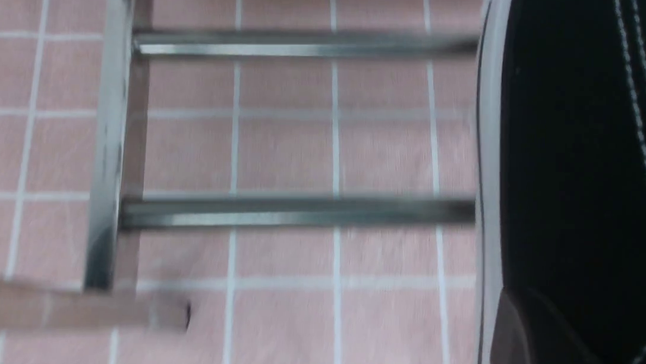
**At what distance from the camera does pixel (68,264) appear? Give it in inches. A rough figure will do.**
~10 in

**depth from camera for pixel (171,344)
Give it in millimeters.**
~234 mm

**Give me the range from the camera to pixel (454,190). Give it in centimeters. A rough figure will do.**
~26 cm

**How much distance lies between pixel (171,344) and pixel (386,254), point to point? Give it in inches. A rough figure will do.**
~4 in

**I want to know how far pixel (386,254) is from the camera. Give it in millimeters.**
~252 mm

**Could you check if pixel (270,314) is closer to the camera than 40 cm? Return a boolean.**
True

